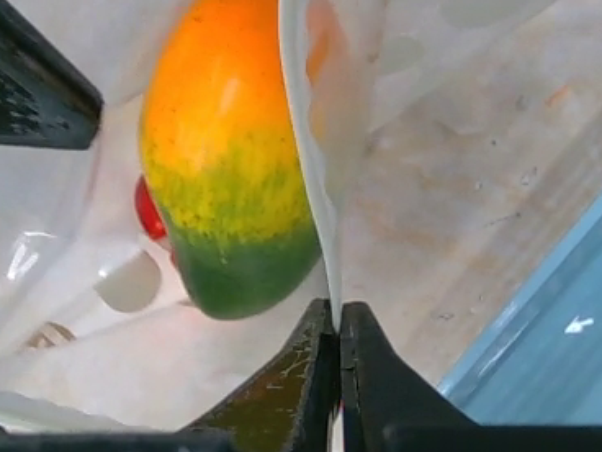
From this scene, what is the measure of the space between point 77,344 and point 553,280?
0.930ft

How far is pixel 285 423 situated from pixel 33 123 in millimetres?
115

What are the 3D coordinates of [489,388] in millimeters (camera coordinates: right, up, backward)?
(91, -79, -303)

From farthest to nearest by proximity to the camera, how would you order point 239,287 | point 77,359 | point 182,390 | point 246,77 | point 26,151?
point 26,151
point 77,359
point 182,390
point 239,287
point 246,77

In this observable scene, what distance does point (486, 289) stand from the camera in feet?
1.03

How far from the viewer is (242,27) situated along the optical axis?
0.16m

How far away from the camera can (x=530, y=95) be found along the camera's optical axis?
31.7cm

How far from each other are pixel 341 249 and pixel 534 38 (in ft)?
0.49

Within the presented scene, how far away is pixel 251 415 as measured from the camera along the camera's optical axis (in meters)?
0.08

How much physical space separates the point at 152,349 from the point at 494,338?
0.711 ft

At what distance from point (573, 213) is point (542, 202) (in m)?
0.02

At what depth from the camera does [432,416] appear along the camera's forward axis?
7.8cm

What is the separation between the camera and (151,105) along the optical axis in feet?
0.55

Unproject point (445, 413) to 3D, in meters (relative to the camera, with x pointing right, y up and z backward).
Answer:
(0.019, -0.024, -0.081)

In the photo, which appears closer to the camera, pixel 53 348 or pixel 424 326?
pixel 424 326

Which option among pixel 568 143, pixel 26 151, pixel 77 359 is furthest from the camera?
pixel 26 151

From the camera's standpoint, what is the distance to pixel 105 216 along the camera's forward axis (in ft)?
1.32

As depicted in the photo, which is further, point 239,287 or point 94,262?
point 94,262

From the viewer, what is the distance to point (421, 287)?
0.33m

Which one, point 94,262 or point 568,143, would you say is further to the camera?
point 94,262

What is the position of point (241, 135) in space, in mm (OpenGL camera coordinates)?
(-14, 22, -157)

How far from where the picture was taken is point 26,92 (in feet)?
0.50
